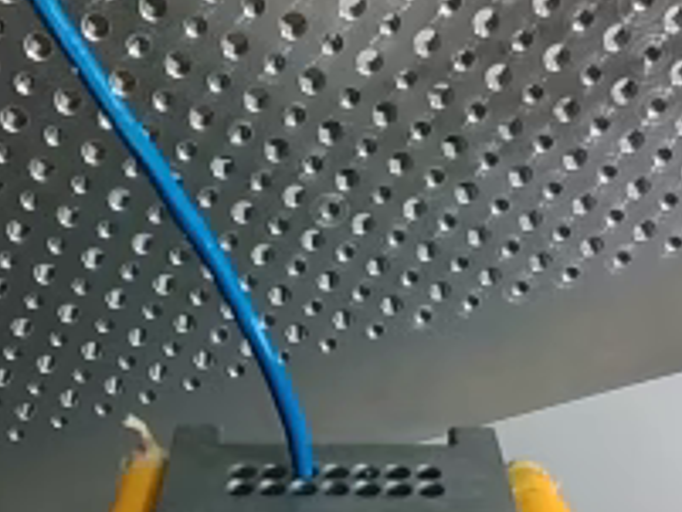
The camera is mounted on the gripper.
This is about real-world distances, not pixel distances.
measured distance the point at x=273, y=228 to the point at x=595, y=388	0.16 metres
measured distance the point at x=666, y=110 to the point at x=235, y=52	0.15 metres
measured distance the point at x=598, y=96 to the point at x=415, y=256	0.09 metres
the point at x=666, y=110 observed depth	0.37 metres
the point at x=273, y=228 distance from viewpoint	0.39 metres
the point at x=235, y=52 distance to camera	0.35 metres
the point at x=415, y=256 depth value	0.39 metres
